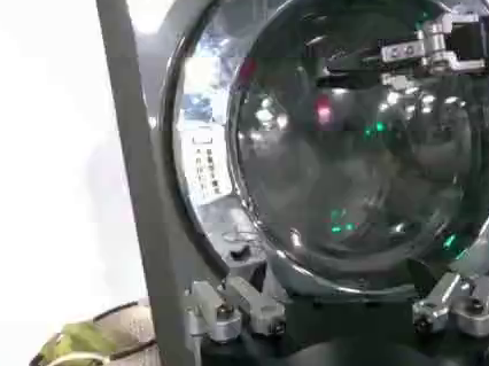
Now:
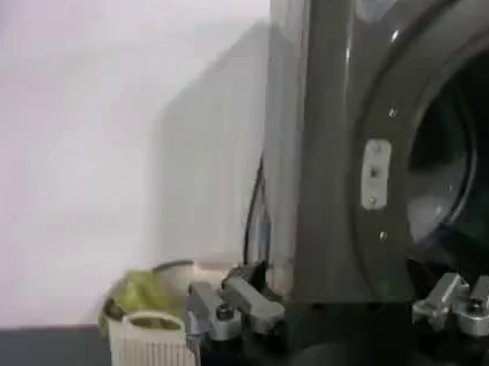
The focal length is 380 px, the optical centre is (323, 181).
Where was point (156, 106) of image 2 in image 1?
[72, 160]
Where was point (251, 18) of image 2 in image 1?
hidden
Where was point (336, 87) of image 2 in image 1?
[136, 93]
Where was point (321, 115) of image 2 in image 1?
[130, 121]
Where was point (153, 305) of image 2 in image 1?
[88, 350]
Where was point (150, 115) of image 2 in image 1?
[69, 170]
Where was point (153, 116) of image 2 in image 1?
[71, 171]
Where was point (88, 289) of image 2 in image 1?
hidden
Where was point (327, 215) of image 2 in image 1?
[158, 209]
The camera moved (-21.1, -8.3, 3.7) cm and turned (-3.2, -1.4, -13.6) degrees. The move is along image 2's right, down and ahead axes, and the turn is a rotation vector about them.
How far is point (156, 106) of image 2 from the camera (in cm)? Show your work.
Same point in image 1: (72, 160)
Lens distortion: small
With the camera's turn undone = (72, 160) rotated by (3.2, 1.4, 13.6) degrees = (97, 82)
Shift in x = 97 − 156 = -59 px
Pixels from centre = 97 − 323 = -226 px
Depth = (focal length × move right − pixels from centre × move ahead) ÷ shift = (380 × (-21.1) − (-226) × 3.7) ÷ (-59) = (-8018 − (-836.2)) ÷ (-59) = -7181.8 ÷ (-59) = 121.7 cm
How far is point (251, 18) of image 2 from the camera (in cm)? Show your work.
Same point in image 1: hidden, so can't triangulate
Estimated depth ≈ 121.7 cm
